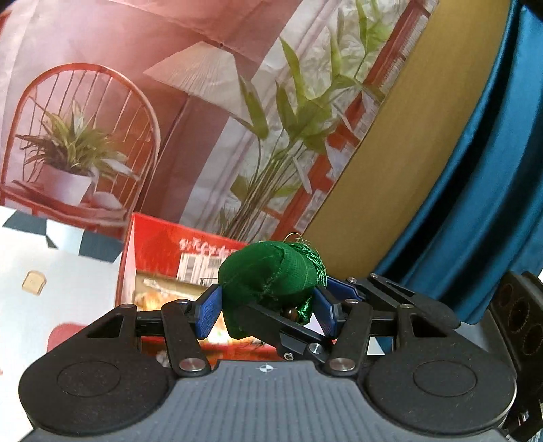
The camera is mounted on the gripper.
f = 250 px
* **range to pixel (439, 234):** 57.6 cm
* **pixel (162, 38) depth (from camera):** 35.6 cm
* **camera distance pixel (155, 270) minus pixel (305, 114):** -17.1 cm
